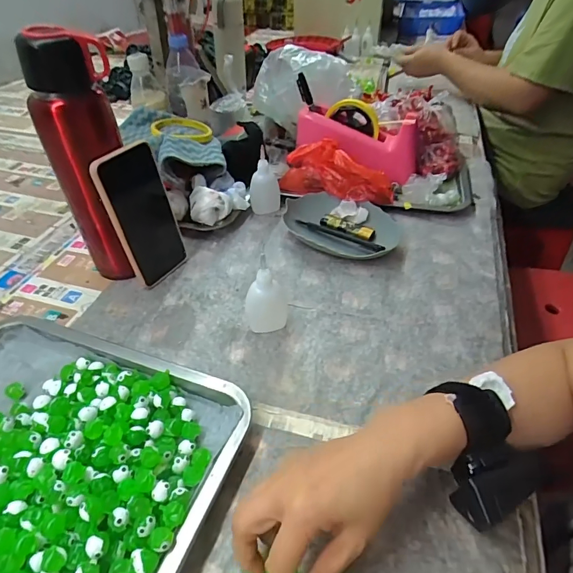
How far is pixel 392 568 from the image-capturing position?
28.5 cm

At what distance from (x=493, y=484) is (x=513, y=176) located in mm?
890

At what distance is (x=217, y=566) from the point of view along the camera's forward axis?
0.289 meters

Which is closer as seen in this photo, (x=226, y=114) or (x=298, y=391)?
(x=298, y=391)

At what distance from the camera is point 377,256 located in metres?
0.517

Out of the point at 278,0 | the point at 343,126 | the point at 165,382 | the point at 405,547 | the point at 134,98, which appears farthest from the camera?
the point at 278,0

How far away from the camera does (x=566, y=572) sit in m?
0.343

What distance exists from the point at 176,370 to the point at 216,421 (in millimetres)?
62

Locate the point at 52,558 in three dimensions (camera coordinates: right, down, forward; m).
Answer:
(-0.155, 0.180, 0.269)

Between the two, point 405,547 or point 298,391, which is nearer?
point 405,547

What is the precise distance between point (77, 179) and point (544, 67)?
869 millimetres

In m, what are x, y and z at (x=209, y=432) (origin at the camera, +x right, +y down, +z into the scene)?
(-0.068, 0.129, 0.360)

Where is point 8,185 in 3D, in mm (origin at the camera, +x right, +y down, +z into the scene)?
(-479, -175, 700)

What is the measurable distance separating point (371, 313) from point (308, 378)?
0.375 ft

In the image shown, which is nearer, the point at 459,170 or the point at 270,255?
the point at 270,255

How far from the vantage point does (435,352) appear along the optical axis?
1.373 ft

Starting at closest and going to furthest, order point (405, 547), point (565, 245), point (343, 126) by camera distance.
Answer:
1. point (405, 547)
2. point (343, 126)
3. point (565, 245)

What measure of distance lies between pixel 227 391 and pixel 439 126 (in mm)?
550

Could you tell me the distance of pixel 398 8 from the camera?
163.1 centimetres

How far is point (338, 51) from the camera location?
1.180 meters

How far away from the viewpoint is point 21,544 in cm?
27.2

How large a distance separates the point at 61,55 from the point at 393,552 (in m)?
0.500

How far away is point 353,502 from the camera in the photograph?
25.1 cm
